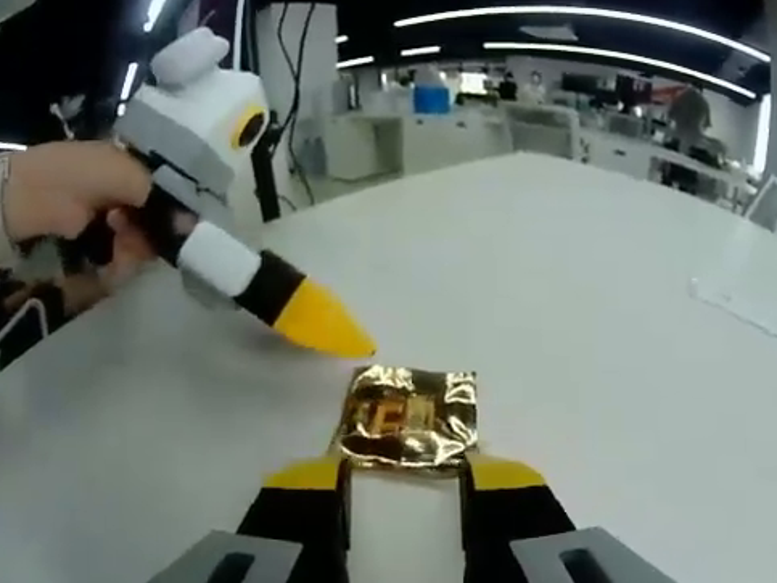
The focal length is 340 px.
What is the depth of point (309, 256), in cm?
30.4
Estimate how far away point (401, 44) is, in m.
4.28
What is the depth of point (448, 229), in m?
0.34
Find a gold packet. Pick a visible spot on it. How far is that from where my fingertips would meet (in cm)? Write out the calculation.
Where the fingertips would meet: pixel (435, 447), depth ≈ 12.8 cm
Gold packet: pixel (409, 419), depth ≈ 14.0 cm
Forward = object depth - fingertip depth = 14.0 - 12.8 = 1.2 cm
Right of the fingertips ≈ -1.0 cm
Down from the fingertips ≈ -0.8 cm
Straight-line distance = sqrt(forward^2 + right^2 + down^2) = sqrt(1.2^2 + (-1.0)^2 + (-0.8)^2) = 1.8 cm
